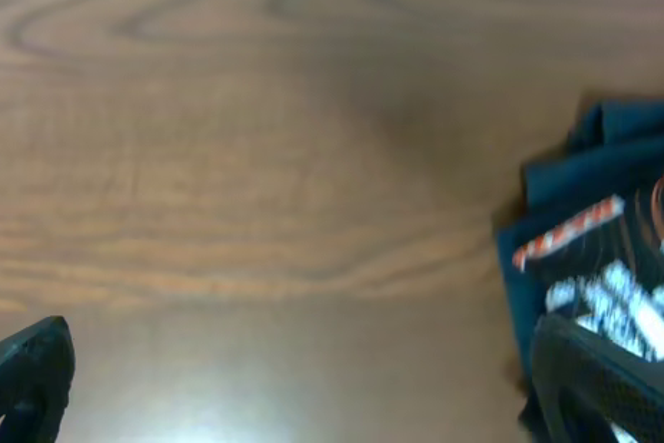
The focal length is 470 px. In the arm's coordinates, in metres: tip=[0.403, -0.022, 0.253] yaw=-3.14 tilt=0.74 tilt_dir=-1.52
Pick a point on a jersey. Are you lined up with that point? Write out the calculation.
Jersey: at (647, 257)
Going straight down, the gripper lands at: (315, 340)
Gap right in the picture ≈ 0.188 m
Gap up in the picture ≈ 0.047 m
Picture right, in the arm's axes = (cos(yaw), sin(yaw)) = (cos(-3.14), sin(-3.14)) = (-1.000, -0.002)
Picture up, in the arm's axes = (-sin(yaw), cos(yaw)) = (0.002, -1.000)
Move = gap right * picture right + gap up * picture up = 0.188 * (-1.000, -0.002) + 0.047 * (0.002, -1.000) = (-0.188, -0.047) m
Goal = tip + move = (0.403, -0.022) + (-0.188, -0.047) = (0.215, -0.069) m
Length of the move = sqrt((-0.188)^2 + (-0.047)^2) = 0.194 m
Lined up (within 0.02 m)? 0.194 >= 0.02, so no
